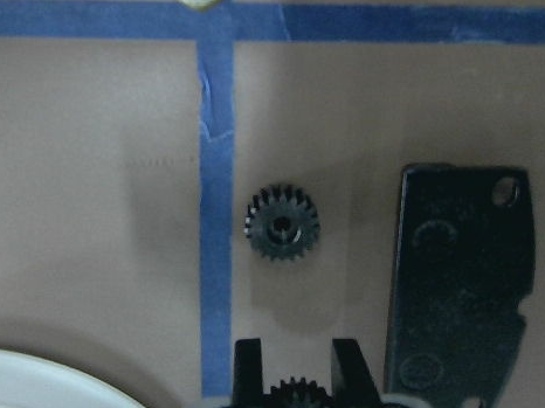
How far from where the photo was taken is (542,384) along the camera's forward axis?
0.19 meters

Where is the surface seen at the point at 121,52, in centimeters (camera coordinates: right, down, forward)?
(-4.2, -4.2, 14.6)

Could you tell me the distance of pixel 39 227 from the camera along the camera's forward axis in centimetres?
16.4

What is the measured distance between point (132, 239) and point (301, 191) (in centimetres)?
5.4

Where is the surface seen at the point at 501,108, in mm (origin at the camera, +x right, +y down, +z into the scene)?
(65, -27, 156)

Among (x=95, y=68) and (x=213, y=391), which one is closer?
(x=95, y=68)

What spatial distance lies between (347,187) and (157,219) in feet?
0.19

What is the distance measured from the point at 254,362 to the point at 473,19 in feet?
0.36

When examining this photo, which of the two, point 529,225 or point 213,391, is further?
point 213,391

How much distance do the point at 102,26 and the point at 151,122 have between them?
2.9 cm

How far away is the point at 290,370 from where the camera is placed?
187mm

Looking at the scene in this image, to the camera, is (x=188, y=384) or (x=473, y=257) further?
(x=188, y=384)

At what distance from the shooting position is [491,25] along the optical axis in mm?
147

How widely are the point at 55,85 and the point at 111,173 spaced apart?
1.15 inches

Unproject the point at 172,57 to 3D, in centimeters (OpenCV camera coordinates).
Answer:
(-2.8, -4.0, 14.7)

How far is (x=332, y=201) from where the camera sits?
0.540 feet

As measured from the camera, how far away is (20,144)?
0.15 meters

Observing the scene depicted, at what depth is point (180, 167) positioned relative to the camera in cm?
15.9

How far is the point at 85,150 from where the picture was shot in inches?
6.12

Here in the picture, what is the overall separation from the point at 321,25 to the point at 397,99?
0.03 metres

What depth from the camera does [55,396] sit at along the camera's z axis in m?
0.17
